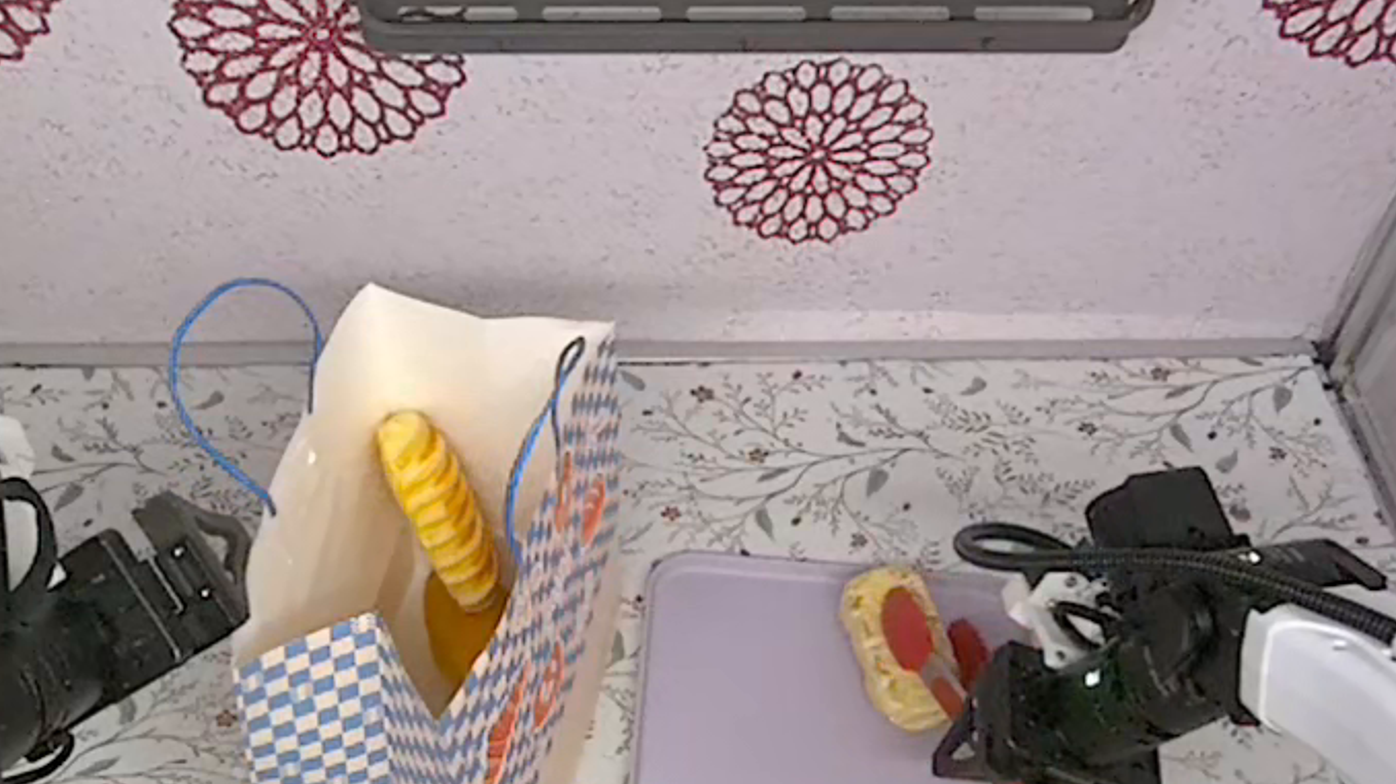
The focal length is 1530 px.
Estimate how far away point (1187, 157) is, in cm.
115.7
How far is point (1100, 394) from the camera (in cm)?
121.8
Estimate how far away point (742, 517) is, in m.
1.140
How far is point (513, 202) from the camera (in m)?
1.181
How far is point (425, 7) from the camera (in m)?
1.053
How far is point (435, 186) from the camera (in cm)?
116.3
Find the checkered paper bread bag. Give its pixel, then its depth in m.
(425, 678), 0.732 m
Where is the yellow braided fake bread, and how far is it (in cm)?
(435, 494), 94.3 cm
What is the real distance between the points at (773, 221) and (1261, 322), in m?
0.428
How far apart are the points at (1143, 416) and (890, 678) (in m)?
0.374
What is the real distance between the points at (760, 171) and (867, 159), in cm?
8.1
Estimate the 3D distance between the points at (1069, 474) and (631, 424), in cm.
33.6
